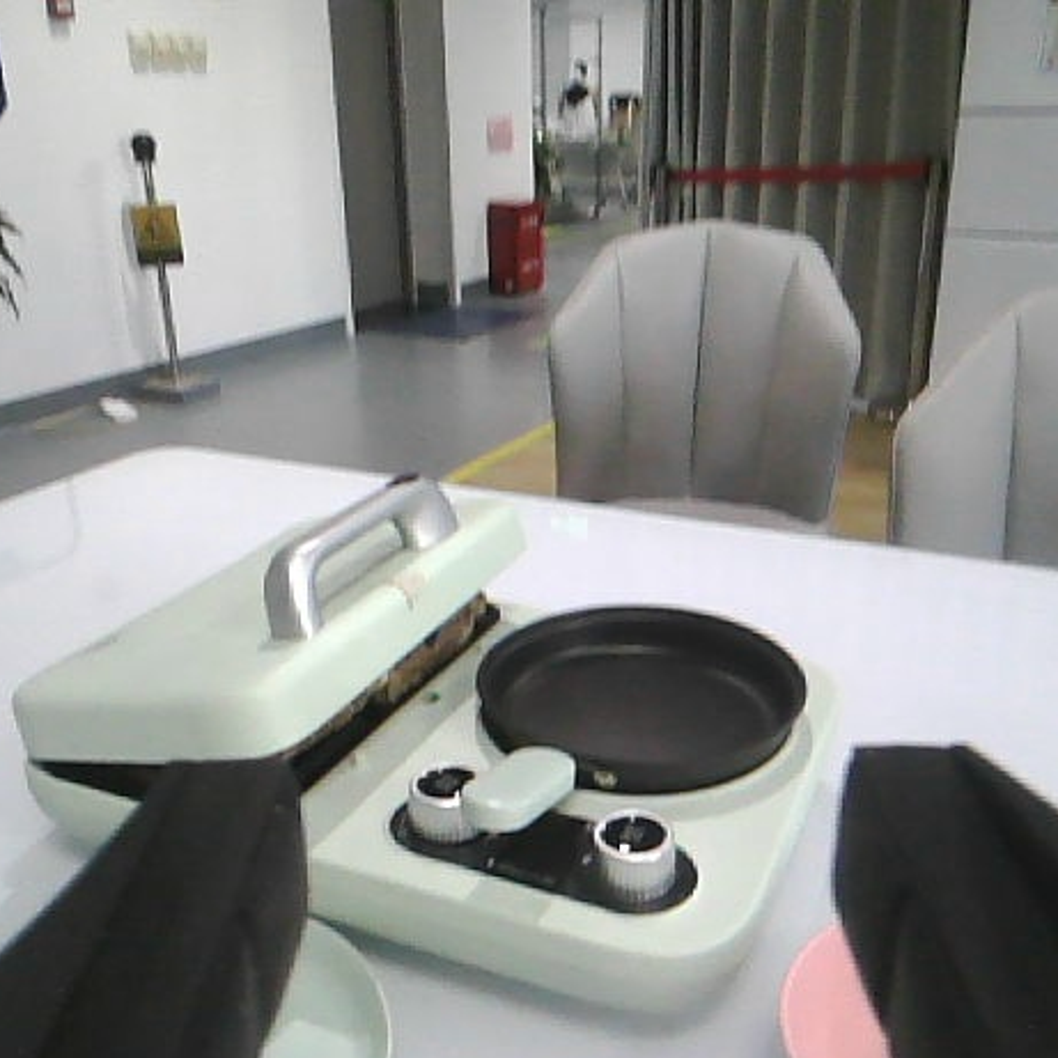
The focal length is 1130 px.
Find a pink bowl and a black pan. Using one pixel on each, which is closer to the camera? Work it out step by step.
Pink bowl: at (829, 1022), depth ≈ 40.1 cm
Black pan: at (666, 698), depth ≈ 58.3 cm
Comparison: 40.1 < 58.3
Answer: pink bowl
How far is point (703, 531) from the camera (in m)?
0.96
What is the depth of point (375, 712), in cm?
56.5
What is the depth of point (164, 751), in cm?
48.0
